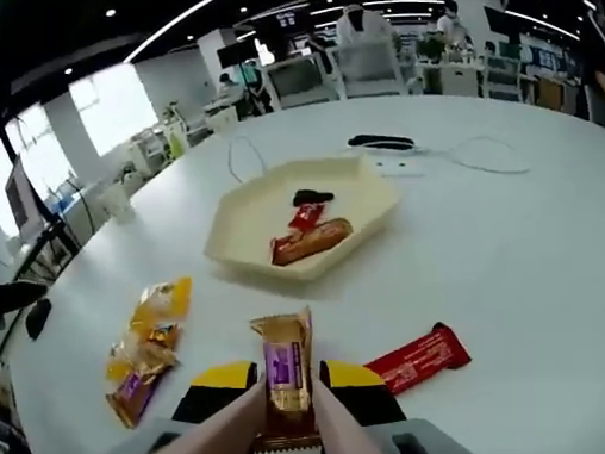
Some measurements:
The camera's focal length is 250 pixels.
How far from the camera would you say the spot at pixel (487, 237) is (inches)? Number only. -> 7.7
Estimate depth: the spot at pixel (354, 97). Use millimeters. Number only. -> 1571
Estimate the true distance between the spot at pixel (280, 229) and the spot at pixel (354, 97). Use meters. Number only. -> 1.632
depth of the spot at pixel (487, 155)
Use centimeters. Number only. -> 31.1
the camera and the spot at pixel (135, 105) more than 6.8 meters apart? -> Nope
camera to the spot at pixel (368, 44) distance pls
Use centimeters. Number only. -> 122.1
